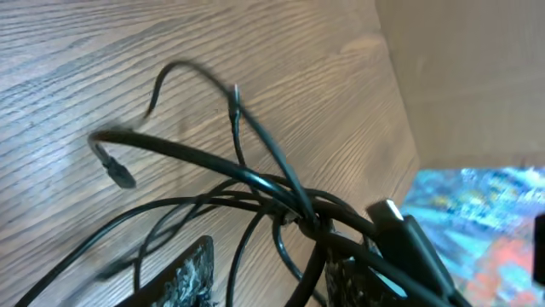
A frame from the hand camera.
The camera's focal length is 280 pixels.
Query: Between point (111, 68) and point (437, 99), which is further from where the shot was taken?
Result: point (437, 99)
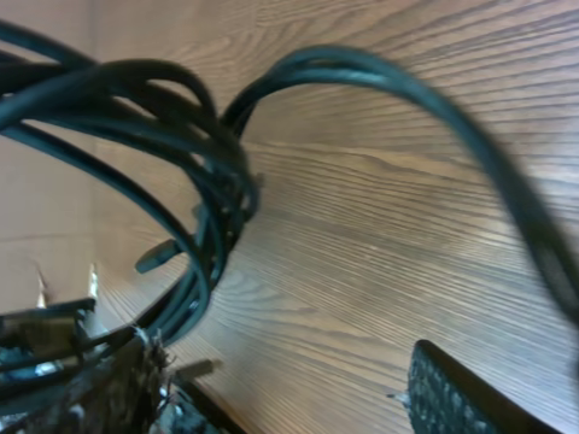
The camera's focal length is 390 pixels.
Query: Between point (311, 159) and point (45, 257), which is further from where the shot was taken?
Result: point (45, 257)
